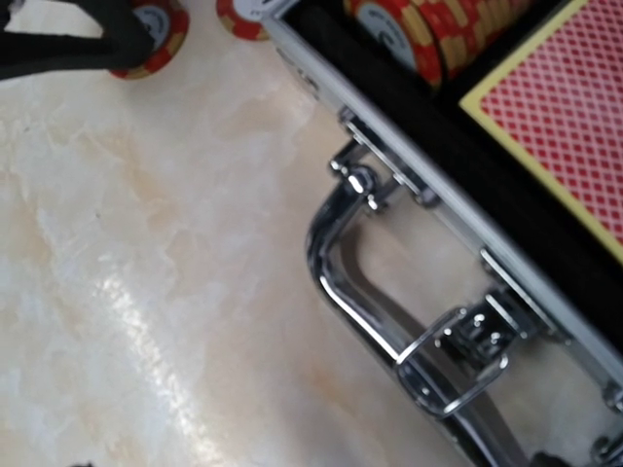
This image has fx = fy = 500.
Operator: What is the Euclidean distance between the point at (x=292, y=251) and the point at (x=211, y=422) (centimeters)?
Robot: approximately 6.0cm
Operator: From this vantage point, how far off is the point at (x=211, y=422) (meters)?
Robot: approximately 0.149m
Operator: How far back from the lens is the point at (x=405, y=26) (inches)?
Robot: approximately 4.5in
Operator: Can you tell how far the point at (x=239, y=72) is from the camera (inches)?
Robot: approximately 6.7in
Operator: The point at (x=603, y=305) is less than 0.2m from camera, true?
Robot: yes
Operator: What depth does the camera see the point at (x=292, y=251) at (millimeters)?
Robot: approximately 153mm
